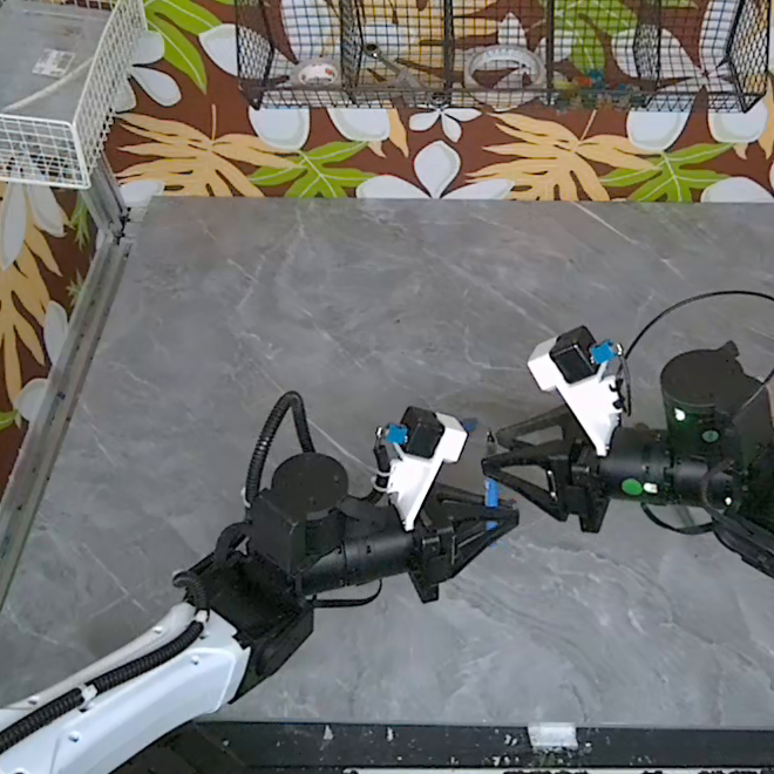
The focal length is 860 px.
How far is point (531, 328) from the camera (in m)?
1.112
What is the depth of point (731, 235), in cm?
121.9
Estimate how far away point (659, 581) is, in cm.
90.0
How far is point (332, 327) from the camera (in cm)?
110.9
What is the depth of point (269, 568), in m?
0.646
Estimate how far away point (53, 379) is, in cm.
111.4
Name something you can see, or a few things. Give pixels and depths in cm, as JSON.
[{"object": "black wire basket", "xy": [391, 15], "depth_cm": 101.7}]
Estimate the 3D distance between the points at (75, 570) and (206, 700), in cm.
40.5
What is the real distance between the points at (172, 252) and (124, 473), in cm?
33.5
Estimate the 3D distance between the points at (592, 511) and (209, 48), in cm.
75.5
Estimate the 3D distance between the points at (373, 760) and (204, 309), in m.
0.593
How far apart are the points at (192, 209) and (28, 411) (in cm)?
35.8
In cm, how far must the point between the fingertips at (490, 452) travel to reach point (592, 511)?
11.0
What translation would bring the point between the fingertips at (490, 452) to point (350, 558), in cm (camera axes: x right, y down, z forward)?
-11.1, 7.7, -3.9
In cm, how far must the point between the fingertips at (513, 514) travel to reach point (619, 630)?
21.4
